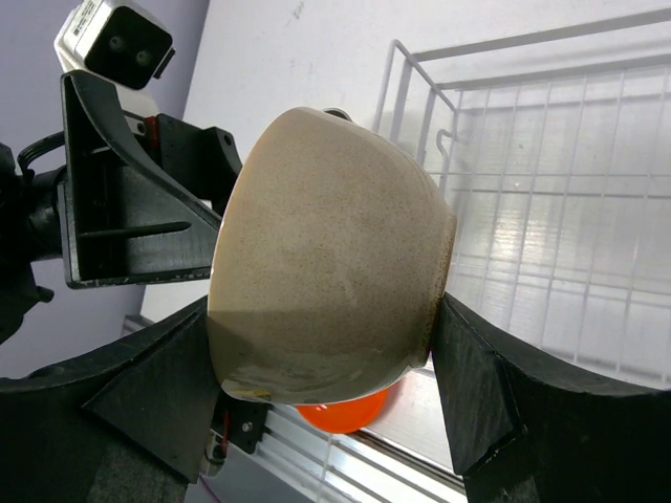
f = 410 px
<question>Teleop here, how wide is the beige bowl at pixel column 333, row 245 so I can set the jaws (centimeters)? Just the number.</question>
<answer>7.0</answer>
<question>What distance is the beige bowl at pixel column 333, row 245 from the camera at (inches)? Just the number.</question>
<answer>4.5</answer>
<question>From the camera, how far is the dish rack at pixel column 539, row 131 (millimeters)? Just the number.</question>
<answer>390</answer>
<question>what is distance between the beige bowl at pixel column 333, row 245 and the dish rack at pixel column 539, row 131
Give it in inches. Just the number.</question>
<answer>13.8</answer>
